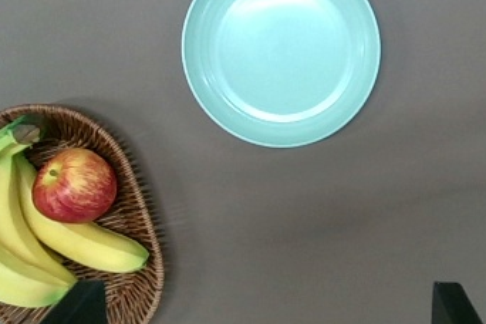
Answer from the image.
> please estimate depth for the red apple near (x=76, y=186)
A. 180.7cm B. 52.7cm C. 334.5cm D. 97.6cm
B.
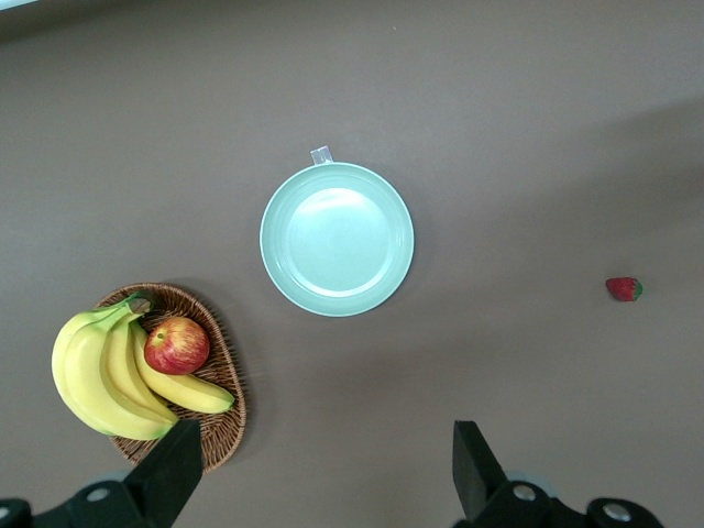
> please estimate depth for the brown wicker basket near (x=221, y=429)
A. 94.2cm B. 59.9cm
B.
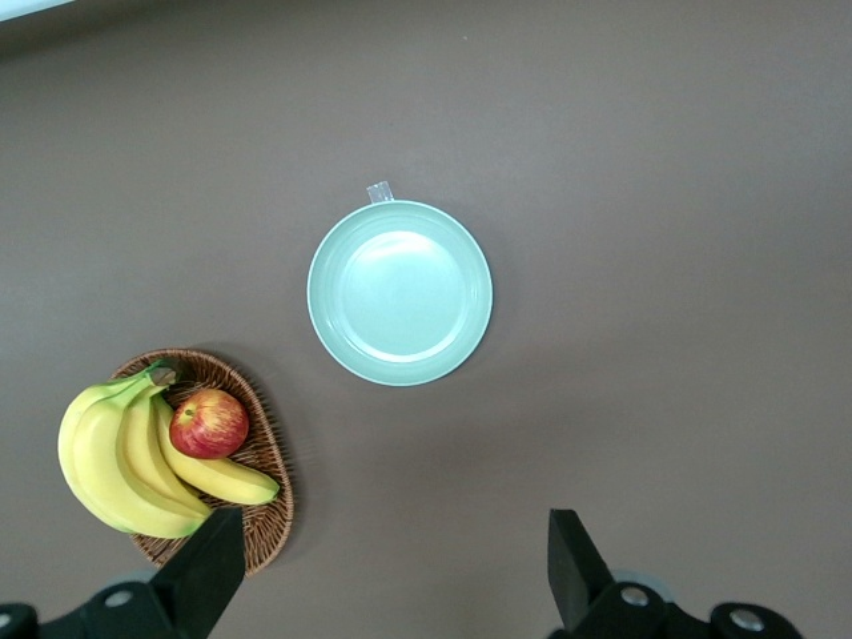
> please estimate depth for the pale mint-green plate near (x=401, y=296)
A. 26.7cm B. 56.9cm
B.
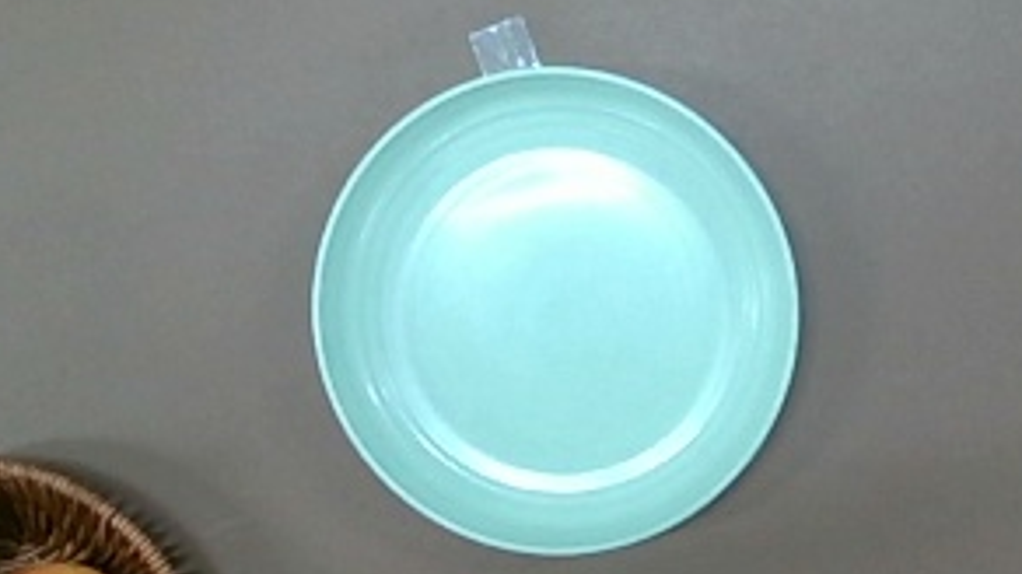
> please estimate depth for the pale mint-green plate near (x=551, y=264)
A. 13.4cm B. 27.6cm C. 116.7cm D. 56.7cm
D.
